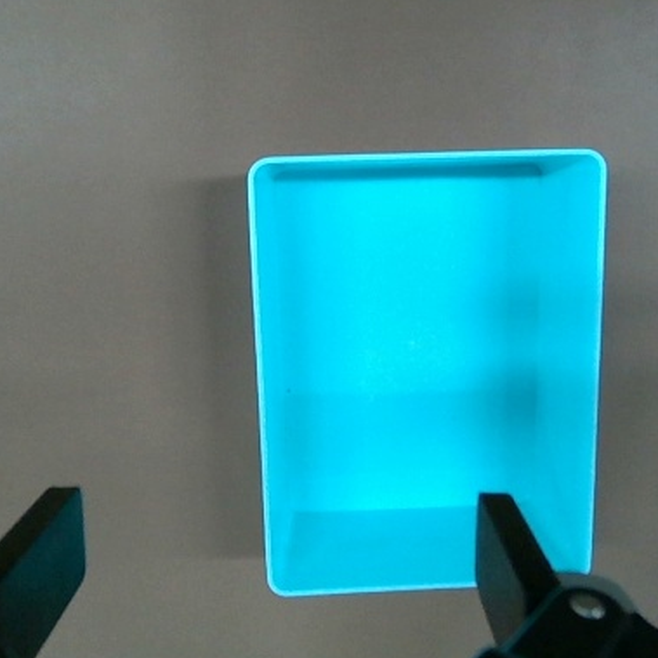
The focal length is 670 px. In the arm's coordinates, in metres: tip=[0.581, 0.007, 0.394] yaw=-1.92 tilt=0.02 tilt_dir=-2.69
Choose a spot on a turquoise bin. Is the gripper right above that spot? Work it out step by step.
Turquoise bin: pixel (427, 285)
Where the gripper would land: (307, 274)
Gap right in the picture ≈ 0.099 m
Gap up in the picture ≈ -0.011 m
Picture right, in the arm's axes = (cos(yaw), sin(yaw)) = (cos(-1.92), sin(-1.92)) = (-0.342, -0.940)
Picture up, in the arm's axes = (-sin(yaw), cos(yaw)) = (0.940, -0.342)
Move = gap right × picture right + gap up × picture up = 0.099 × (-0.342, -0.940) + (-0.011) × (0.940, -0.342) = (-0.044, -0.089) m
New position = tip + move = (0.581, 0.007) + (-0.044, -0.089) = (0.537, -0.082) m
Distance to move = √((-0.044)² + (-0.089)²) = 0.099 m
Lined up (within 0.02 m)? 0.099 ≥ 0.02, so no
